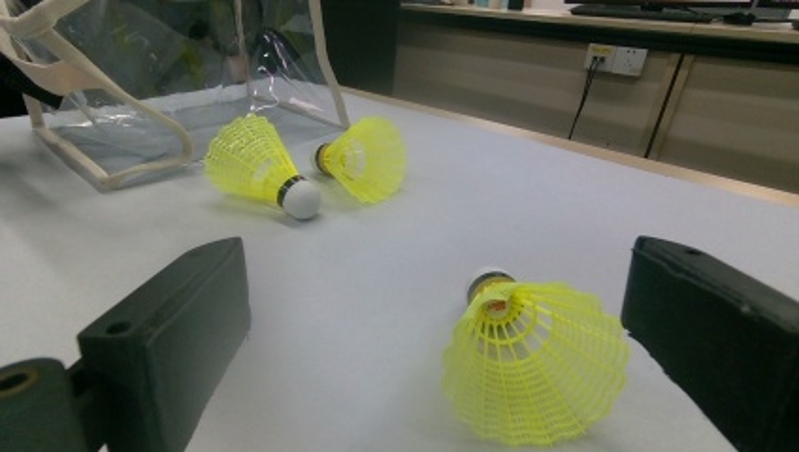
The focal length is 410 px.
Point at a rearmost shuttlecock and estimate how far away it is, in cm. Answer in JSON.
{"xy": [362, 159], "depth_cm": 32.6}
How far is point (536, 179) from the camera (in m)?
0.359
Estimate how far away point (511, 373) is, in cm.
17.5
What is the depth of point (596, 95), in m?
1.359
